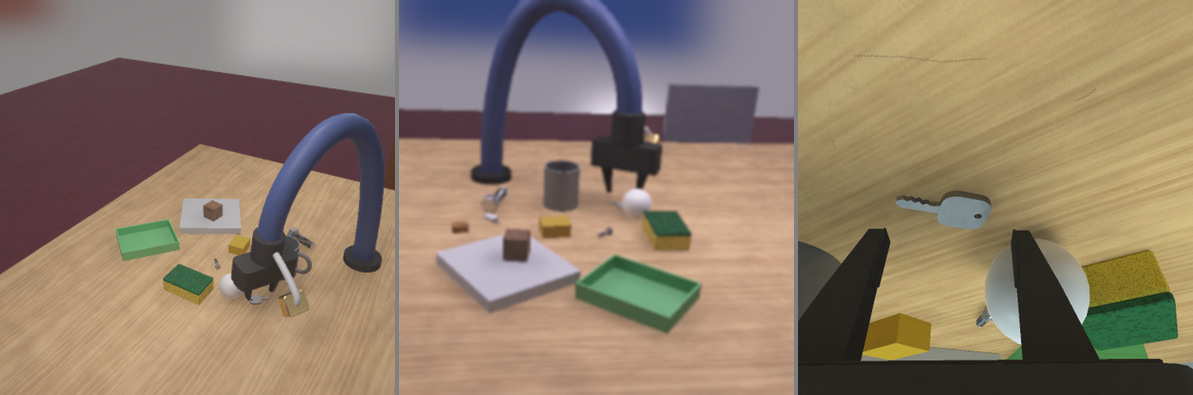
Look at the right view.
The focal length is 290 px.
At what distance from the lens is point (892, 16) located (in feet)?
0.27

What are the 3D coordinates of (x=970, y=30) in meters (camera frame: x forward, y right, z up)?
(0.085, -0.007, 0.049)

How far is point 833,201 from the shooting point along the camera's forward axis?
13.8cm

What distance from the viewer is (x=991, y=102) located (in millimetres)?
104

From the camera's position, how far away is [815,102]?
9.9 cm

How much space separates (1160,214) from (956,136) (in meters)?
0.12

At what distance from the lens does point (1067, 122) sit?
0.11 metres

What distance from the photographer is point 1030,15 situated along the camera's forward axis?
84mm

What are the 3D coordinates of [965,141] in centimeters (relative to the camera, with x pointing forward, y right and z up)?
(11.6, -1.2, 2.2)

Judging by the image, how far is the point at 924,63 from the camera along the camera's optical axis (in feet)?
0.30

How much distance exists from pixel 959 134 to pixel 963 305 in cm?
18.3

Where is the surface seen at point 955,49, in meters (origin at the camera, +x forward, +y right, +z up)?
(0.089, -0.012, 0.045)

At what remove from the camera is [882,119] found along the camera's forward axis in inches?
4.17

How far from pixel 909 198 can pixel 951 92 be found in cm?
5.8

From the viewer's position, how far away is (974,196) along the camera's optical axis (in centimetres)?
14.0
